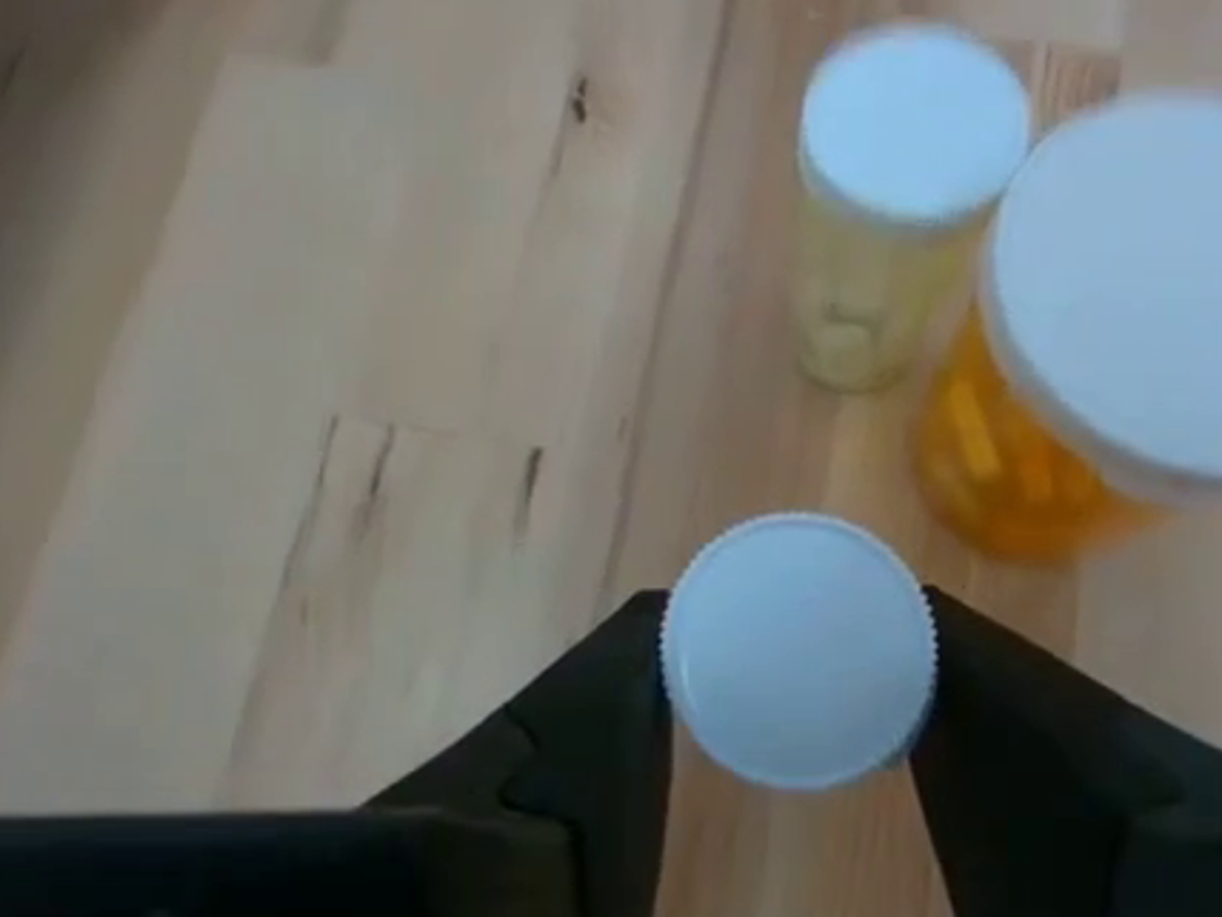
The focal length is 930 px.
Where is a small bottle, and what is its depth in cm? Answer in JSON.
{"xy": [800, 649], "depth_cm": 9.4}
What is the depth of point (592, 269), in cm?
16.9
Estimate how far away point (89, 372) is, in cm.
16.6
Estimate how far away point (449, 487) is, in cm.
15.9
